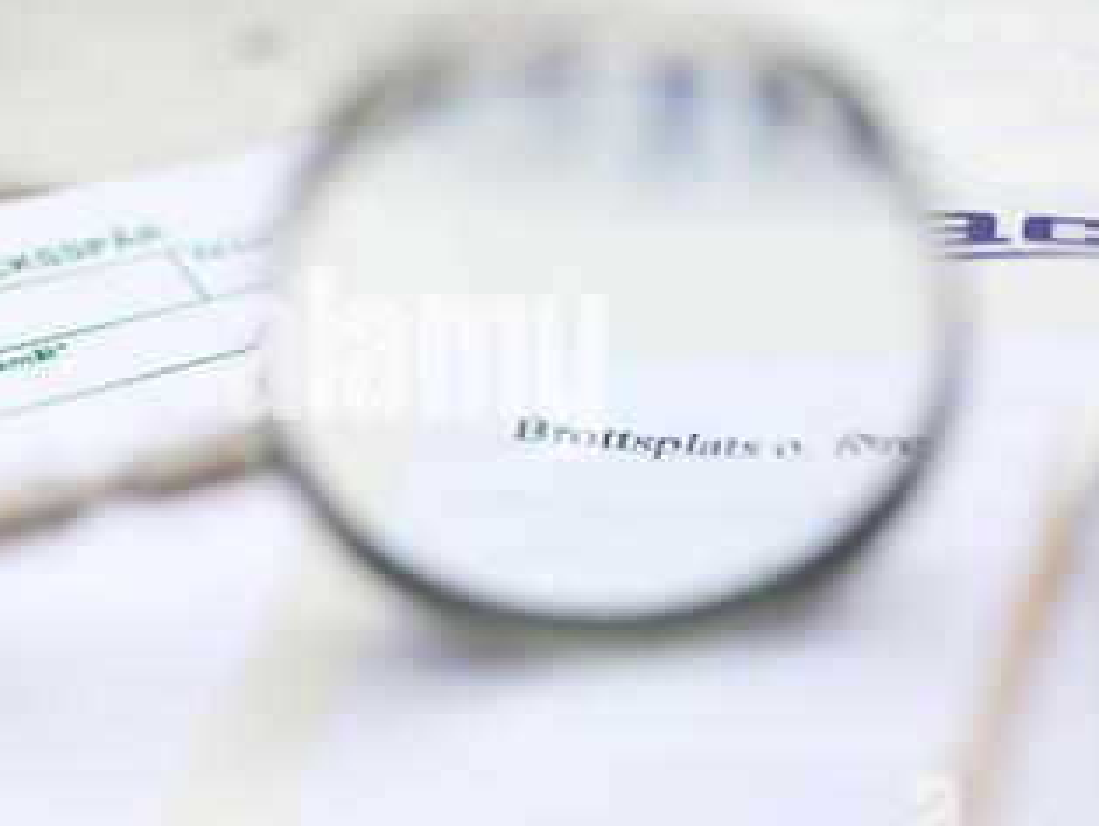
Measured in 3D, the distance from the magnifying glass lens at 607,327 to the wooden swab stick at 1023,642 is 7 centimeters.
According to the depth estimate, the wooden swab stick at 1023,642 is 33 centimeters from the camera.
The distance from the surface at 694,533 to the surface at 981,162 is 11 centimeters.
